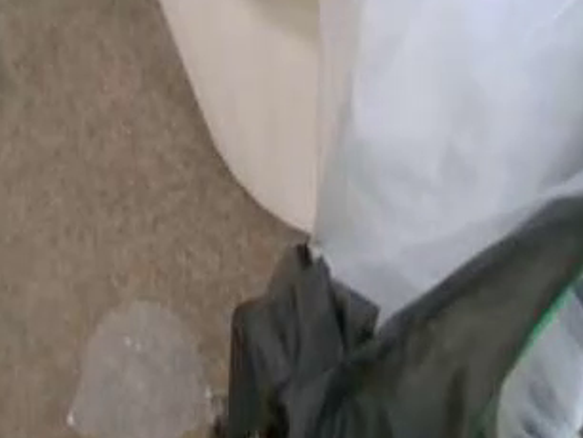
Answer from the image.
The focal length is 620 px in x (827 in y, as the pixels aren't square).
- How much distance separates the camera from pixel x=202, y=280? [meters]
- About 0.372 meters
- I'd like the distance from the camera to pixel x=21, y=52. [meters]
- About 0.403 meters
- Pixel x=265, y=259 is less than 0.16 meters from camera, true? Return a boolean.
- False
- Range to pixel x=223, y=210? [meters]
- About 0.381 meters
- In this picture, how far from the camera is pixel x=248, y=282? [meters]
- About 0.371 meters
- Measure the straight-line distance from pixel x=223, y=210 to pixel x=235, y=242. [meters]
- About 0.017 meters
